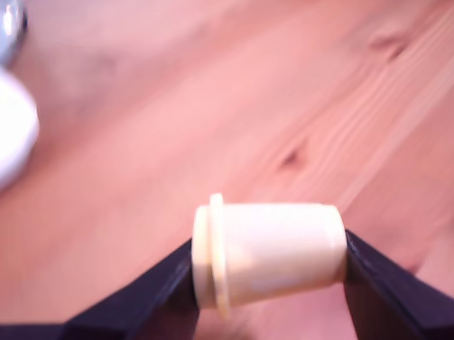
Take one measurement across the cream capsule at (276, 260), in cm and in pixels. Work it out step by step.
Actual size ≈ 4.2 cm
Edges: (192, 253), (345, 267)
Apparent size = sqrt((345 - 192)^2 + (267 - 253)^2) = 154 px
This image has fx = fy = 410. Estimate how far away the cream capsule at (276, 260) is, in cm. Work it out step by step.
Depth = focal length * actual size / apparent size = 410 * 4.2 / 154 = 11.2 cm
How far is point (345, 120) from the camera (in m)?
0.268
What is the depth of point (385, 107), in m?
0.278
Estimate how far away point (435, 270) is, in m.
0.203
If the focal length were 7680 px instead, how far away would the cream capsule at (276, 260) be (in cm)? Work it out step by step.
Depth = focal length * actual size / apparent size = 7680 * 4.2 / 154 = 209.5 cm
